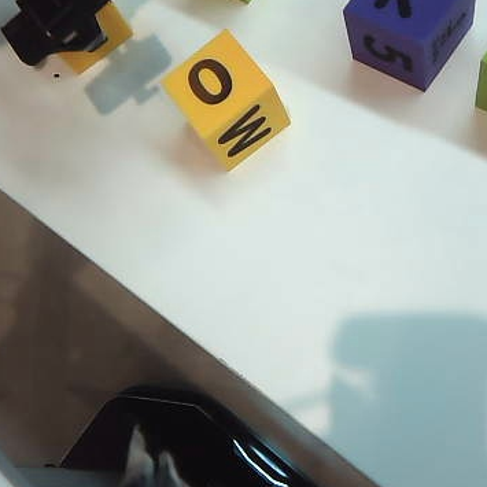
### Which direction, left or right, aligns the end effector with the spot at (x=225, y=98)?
right

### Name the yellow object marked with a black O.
a letter block

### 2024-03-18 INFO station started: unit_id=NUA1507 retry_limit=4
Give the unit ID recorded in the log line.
The unit ID is NUA1507.

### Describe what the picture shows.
Colourful blocks marked with letters and numbers sit on a white surface, with black objects at the upper left and the bottom and a shadow at the lower right.

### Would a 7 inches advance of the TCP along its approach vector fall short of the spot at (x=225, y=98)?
yes

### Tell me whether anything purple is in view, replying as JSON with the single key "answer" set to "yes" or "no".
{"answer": "yes"}

